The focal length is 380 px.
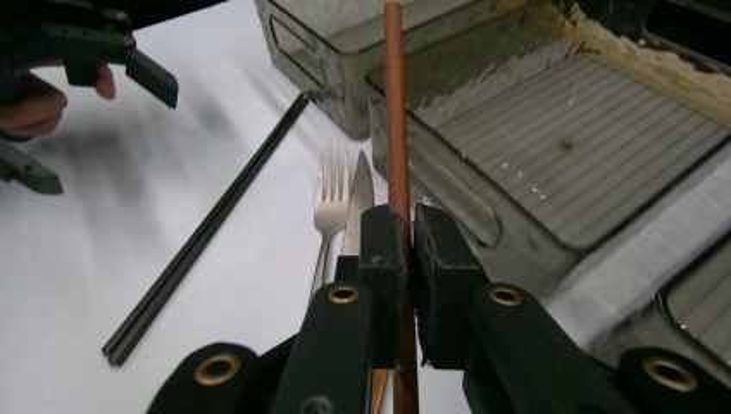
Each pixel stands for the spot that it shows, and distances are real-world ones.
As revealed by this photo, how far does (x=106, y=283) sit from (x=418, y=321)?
0.767 feet

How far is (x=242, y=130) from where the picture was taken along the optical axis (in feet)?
1.035

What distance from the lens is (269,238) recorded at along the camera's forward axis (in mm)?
248

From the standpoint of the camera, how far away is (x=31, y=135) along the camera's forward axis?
0.282m

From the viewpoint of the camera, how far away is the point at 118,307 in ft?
0.742

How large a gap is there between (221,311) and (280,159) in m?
0.123

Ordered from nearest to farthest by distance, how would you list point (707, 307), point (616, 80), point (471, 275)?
point (471, 275)
point (707, 307)
point (616, 80)

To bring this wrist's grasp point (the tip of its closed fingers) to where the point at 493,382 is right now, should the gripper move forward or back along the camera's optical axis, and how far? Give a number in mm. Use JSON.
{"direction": "back", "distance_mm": 49}

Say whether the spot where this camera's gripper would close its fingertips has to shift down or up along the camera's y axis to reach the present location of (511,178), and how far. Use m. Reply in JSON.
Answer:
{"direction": "up", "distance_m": 0.027}

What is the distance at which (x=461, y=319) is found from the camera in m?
0.074

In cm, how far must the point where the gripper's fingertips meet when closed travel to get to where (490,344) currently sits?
5.5

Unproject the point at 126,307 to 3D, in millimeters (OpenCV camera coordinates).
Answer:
(-145, 61, 226)

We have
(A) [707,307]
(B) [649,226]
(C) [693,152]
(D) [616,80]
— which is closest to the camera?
(A) [707,307]

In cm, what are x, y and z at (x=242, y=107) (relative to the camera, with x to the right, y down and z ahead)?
(-10.9, -8.8, 33.3)

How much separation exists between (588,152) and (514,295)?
25.5cm

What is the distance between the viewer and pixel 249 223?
257 millimetres

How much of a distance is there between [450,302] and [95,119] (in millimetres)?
383

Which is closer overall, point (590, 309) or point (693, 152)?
point (590, 309)

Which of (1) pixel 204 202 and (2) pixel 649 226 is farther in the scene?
(1) pixel 204 202

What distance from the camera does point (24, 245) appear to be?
0.259 metres

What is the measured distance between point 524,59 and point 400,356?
305mm

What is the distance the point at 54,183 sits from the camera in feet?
0.662

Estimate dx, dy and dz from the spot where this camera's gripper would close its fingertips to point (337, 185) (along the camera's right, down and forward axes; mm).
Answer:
(-29, -22, 157)

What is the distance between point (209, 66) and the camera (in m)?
0.377

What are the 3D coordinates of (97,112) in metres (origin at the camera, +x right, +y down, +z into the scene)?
(-0.247, -0.087, 0.343)

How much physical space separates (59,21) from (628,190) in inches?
15.37
